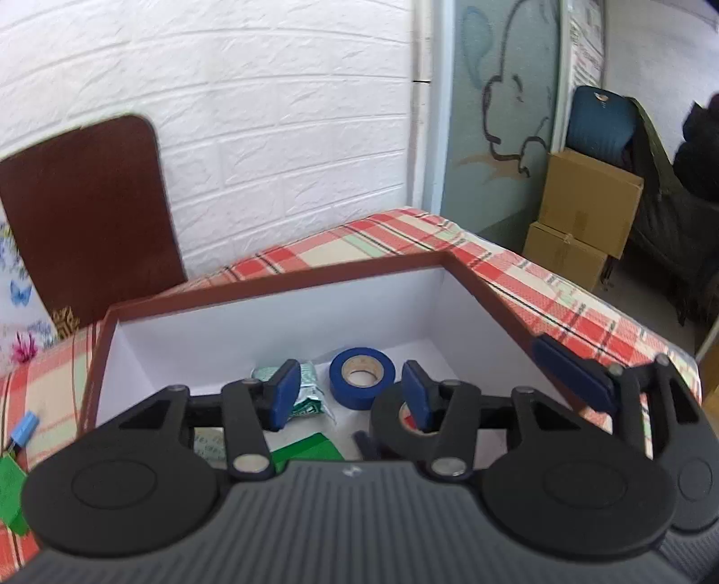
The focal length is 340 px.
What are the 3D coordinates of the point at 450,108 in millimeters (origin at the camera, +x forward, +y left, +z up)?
(592, -207, 372)

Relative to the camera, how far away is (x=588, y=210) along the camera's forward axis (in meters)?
0.872

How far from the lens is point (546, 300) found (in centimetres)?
35.6

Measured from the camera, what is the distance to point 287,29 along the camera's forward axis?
1.119 feet

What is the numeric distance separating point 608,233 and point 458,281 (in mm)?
979

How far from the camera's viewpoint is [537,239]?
990 millimetres

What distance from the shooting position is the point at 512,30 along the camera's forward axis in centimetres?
60.6

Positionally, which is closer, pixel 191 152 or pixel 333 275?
pixel 333 275

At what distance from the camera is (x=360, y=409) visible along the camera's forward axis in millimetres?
250

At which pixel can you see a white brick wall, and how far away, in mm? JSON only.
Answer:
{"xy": [270, 112], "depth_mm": 393}

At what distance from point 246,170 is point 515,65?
789mm

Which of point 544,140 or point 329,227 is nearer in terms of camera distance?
point 329,227

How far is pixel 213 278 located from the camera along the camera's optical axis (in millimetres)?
383

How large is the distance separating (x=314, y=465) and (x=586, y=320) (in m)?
0.386

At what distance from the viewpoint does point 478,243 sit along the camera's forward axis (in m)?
0.464

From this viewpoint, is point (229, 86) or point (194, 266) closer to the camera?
point (229, 86)

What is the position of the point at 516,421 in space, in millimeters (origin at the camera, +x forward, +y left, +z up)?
(75, -43, -34)

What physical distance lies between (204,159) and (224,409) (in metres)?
0.374
